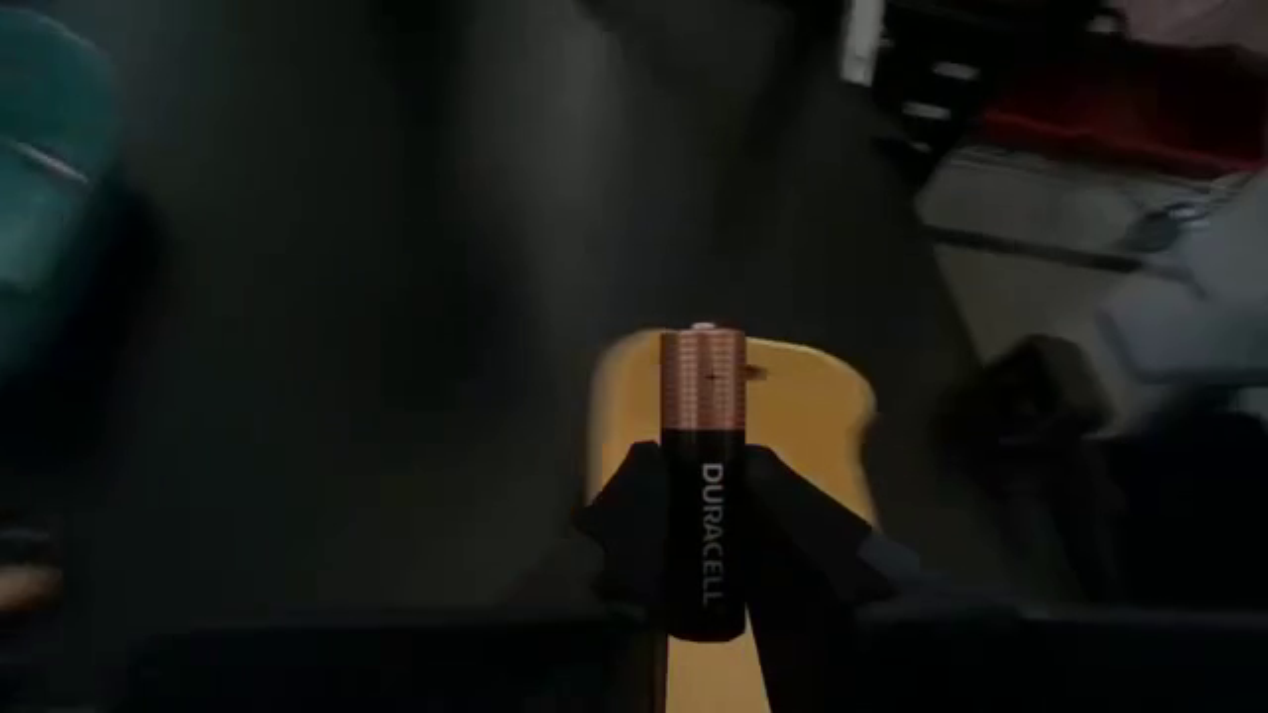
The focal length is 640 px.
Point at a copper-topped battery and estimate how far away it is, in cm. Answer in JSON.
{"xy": [702, 349], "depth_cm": 9.9}
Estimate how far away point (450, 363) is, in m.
0.285
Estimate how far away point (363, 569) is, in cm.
23.0
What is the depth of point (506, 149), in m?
0.370
